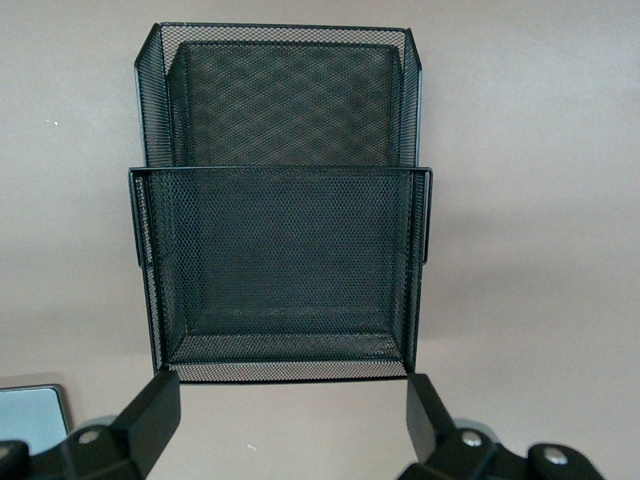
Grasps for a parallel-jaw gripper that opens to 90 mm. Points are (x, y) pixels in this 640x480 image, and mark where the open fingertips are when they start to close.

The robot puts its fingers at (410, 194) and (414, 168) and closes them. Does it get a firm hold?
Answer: No

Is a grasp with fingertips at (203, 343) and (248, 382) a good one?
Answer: No

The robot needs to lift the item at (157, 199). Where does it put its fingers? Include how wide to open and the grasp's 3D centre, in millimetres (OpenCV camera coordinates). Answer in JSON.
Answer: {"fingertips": [[271, 149], [274, 186]], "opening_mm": 33, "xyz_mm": [-45, -67, 352]}

